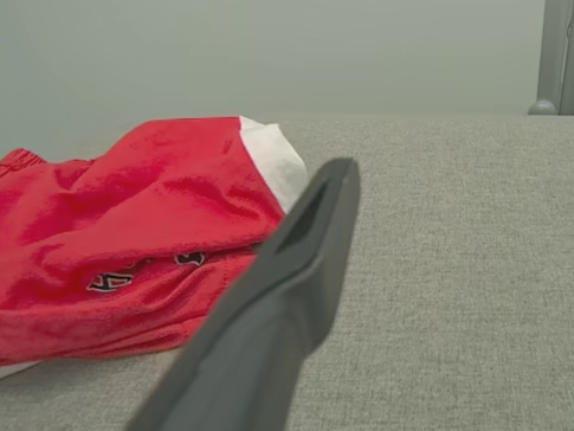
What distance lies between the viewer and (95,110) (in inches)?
34.07

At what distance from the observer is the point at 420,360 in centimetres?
24.7

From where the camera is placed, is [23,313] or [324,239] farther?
[23,313]

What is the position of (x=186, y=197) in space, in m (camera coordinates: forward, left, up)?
(0.322, 0.049, 0.010)

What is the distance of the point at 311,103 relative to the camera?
79.4 centimetres

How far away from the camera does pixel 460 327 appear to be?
0.842ft

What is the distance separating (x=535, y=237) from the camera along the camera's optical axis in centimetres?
29.3

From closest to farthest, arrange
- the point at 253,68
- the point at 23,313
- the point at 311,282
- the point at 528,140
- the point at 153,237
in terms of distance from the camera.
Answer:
the point at 311,282, the point at 23,313, the point at 153,237, the point at 528,140, the point at 253,68

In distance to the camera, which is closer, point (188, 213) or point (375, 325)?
point (375, 325)

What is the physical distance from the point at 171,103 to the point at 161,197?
1.760 feet

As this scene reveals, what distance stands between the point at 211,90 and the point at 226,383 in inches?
30.32

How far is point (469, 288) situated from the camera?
273 mm

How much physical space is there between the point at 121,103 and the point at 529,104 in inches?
21.70

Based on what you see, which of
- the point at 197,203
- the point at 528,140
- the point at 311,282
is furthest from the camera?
the point at 528,140

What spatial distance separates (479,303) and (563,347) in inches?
1.71

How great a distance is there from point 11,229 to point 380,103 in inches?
20.76

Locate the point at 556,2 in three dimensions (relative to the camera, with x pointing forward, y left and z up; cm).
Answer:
(64.5, -32.8, 26.4)

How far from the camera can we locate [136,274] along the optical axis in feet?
0.927

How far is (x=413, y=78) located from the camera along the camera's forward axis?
0.743m

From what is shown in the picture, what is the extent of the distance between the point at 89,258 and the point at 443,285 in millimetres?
153

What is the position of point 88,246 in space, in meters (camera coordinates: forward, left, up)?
(0.274, 0.079, -0.012)

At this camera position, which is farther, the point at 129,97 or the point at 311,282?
the point at 129,97

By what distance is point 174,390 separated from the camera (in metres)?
0.072
